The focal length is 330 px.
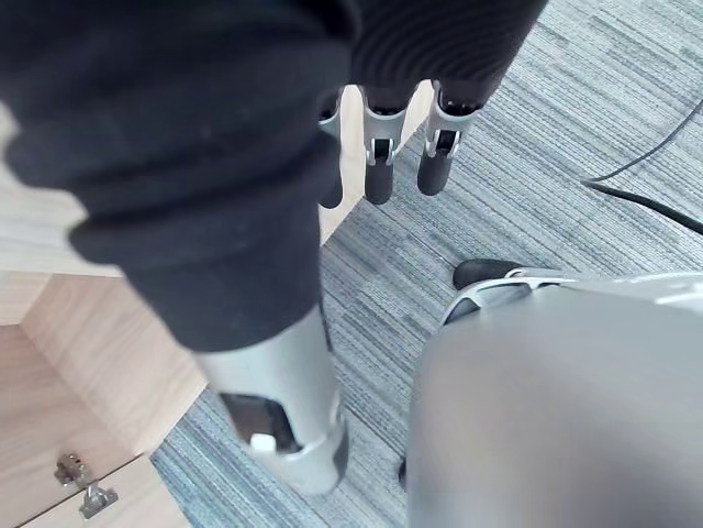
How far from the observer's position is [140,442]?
602 millimetres

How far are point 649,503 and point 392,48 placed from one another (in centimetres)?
13.4

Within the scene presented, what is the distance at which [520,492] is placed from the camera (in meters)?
0.108

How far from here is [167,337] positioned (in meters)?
0.601

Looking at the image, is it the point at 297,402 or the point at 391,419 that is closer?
the point at 297,402

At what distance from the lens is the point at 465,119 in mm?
118

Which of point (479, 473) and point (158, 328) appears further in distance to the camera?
point (158, 328)

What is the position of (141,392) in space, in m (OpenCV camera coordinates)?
(-0.359, 0.207, 0.600)

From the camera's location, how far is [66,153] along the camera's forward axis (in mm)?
39

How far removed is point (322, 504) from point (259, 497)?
0.120 meters

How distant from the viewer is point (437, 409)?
151mm

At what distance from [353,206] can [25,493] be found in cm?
64.3

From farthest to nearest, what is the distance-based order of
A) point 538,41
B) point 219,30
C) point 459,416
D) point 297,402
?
point 538,41
point 459,416
point 297,402
point 219,30

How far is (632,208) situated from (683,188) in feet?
0.273

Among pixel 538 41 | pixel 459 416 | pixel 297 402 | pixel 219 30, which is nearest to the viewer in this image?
pixel 219 30

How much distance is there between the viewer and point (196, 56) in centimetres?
3.6

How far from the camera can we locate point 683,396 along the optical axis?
0.117 m

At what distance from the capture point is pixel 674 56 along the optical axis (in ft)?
1.760

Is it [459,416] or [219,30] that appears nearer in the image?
[219,30]

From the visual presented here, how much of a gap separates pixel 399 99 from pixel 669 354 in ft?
0.498

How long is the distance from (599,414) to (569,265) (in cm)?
53.1

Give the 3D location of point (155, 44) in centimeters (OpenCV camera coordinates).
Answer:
(-2.0, -2.4, 3.5)

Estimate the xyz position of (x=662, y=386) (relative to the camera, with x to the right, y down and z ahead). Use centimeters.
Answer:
(12.0, 4.1, 12.3)
